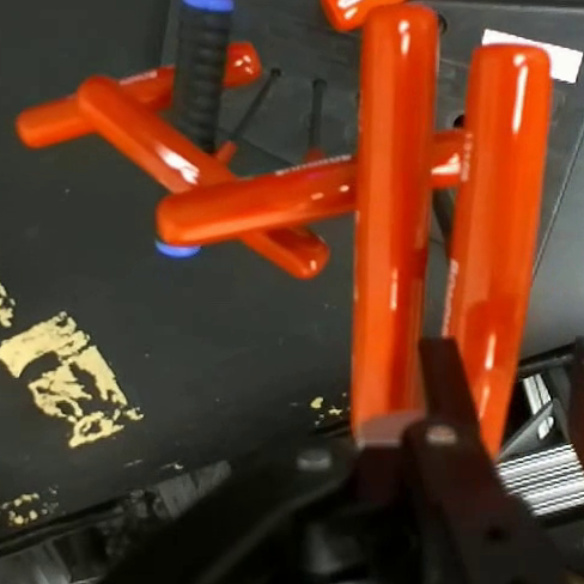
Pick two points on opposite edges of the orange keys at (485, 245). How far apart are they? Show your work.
Actual span: about 1.8 cm
Edges: (450, 241), (533, 252)
Span in the image = sqrt((533 - 450)^2 + (252 - 241)^2) = 84 px
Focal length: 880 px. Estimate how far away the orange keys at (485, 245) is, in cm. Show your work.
Depth = focal length * actual span / span in the image = 880 * 1.8 / 84 = 18.9 cm
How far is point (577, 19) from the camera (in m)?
0.373
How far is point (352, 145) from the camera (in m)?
0.417
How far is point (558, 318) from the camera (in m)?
0.477
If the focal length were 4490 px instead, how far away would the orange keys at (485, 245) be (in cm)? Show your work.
Depth = focal length * actual span / span in the image = 4490 * 1.8 / 84 = 96.2 cm
